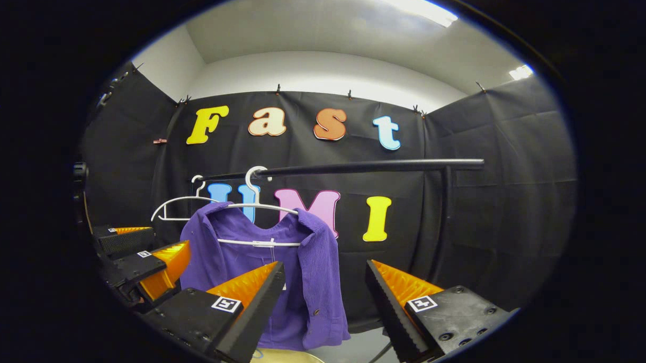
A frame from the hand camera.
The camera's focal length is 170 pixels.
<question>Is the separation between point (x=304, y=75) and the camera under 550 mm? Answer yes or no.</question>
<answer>no</answer>
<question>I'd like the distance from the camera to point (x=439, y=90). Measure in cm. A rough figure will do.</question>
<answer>163 cm from the camera.</answer>
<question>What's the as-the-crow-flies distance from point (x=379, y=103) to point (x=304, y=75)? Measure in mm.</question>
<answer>Just about 679 mm.</answer>
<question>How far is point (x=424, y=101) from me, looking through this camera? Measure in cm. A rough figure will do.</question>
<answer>Looks like 136 cm.</answer>
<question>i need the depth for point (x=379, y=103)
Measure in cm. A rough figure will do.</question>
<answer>Approximately 111 cm.</answer>
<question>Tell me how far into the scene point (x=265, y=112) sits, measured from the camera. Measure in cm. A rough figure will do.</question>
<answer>Its depth is about 94 cm.</answer>
